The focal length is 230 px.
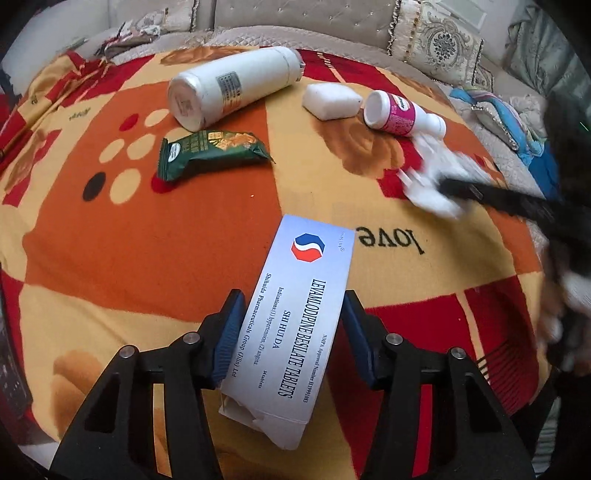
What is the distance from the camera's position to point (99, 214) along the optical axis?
13.6 cm

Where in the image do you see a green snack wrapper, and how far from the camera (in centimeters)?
[211, 153], 15.4 centimeters

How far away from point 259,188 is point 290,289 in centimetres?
8.8

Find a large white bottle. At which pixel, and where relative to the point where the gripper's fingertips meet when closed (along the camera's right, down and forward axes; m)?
(229, 87), offset (-0.056, -0.173, 0.034)

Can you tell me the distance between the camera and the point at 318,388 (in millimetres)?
85

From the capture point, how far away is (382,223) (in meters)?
0.17

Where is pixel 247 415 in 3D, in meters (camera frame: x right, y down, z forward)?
(-0.021, 0.082, 0.083)

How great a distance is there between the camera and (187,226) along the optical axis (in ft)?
0.47

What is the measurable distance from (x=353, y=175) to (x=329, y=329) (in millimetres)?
139

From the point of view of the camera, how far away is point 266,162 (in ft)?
0.60

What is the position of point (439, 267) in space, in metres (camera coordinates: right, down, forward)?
(0.122, 0.022, 0.159)

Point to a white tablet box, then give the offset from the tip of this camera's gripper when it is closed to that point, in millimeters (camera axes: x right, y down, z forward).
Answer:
[301, 299], offset (5, -6, -22)

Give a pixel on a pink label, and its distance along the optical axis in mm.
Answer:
[401, 115], 202 mm

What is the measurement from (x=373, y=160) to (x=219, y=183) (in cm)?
14.7

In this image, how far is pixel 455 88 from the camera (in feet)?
3.02

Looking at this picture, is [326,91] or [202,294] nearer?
[202,294]

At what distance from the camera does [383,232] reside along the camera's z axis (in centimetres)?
16.6

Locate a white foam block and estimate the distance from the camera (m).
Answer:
(332, 100), 0.203 m

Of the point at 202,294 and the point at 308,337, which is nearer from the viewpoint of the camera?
the point at 308,337

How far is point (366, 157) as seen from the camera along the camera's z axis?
20.6 cm

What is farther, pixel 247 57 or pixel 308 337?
pixel 247 57

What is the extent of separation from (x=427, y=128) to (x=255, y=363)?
0.30 m
